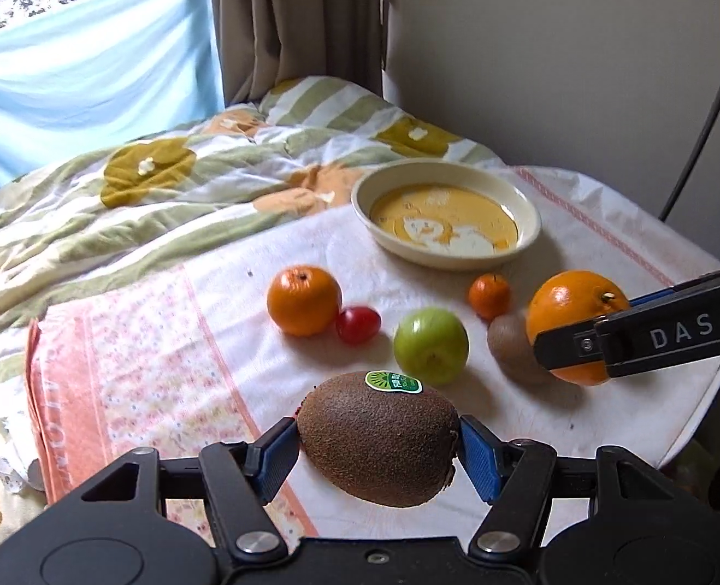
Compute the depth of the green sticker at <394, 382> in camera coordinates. 5.3 in
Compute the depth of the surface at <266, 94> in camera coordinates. 47.6 in
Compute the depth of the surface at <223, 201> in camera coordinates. 31.3 in
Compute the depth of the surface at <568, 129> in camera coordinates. 35.3 in
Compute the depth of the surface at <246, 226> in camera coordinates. 27.6 in
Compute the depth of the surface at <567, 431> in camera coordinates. 9.8 in
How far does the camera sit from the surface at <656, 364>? 3.7 in
